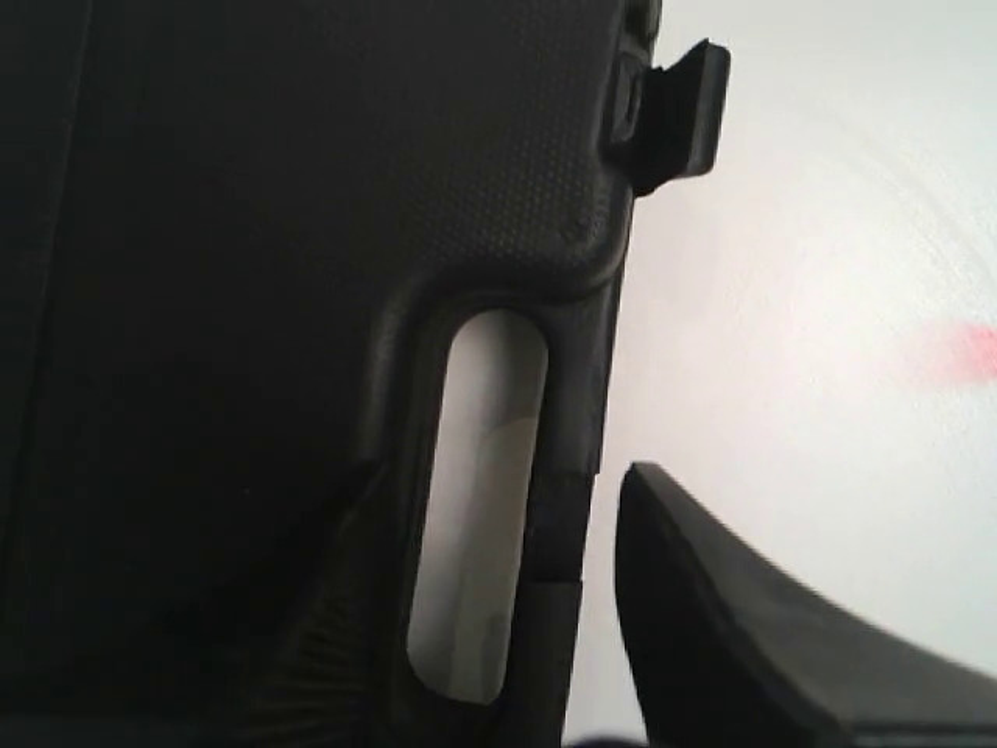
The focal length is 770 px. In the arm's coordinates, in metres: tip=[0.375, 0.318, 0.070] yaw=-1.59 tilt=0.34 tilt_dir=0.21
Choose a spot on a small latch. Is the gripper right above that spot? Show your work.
Small latch: at (670, 109)
Spot straight below the gripper: (518, 491)
Error right in the picture: about 0.029 m
Error up in the picture: about 0.081 m
Picture right, in the arm's axes = (cos(yaw), sin(yaw)) = (cos(-1.59), sin(-1.59)) = (-0.019, -1.000)
Picture up, in the arm's axes = (-sin(yaw), cos(yaw)) = (1.000, -0.019)
Move = error right * picture right + error up * picture up = 0.029 * (-0.019, -1.000) + 0.081 * (1.000, -0.019) = (0.080, -0.031) m
New position = tip + move = (0.375, 0.318) + (0.080, -0.031) = (0.455, 0.287) m
Distance to move = sqrt(0.080^2 + (-0.031)^2) = 0.086 m
Lined up (within 0.02 m)? 0.086 >= 0.02, so no
